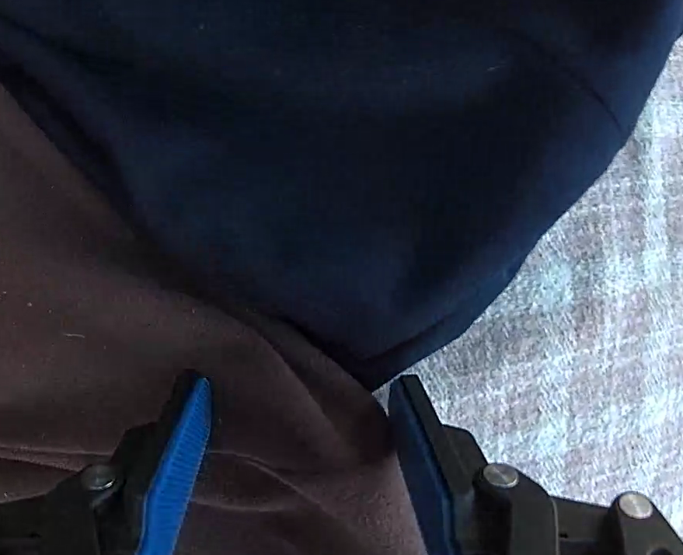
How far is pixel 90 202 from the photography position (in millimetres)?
110

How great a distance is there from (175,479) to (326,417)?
44mm

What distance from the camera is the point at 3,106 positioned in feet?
0.330

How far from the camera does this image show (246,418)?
4.48 inches

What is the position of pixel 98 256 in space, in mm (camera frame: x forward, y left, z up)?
(109, 61, 5)

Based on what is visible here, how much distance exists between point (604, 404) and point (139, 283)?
0.152 meters

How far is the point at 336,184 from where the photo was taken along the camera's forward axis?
10.8 centimetres

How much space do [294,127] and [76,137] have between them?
0.191ft

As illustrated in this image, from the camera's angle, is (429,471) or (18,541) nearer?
(18,541)

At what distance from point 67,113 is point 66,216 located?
28 mm

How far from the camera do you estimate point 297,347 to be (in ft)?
0.384

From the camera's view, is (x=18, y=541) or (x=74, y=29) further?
(x=74, y=29)

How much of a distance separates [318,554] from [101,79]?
0.454ft

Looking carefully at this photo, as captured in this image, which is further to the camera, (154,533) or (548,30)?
(548,30)

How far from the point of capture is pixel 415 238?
111mm

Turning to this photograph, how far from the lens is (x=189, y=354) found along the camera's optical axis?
112 millimetres

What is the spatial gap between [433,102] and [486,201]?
0.084ft

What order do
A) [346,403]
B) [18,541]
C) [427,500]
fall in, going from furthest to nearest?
[346,403]
[427,500]
[18,541]

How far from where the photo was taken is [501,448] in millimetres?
148

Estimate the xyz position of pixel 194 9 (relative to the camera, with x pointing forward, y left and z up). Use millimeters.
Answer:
(95, 33, 62)

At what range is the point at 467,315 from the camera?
0.122m

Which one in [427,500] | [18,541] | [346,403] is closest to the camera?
[18,541]

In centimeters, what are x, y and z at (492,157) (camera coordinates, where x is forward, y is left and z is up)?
(10.5, -3.5, 2.7)
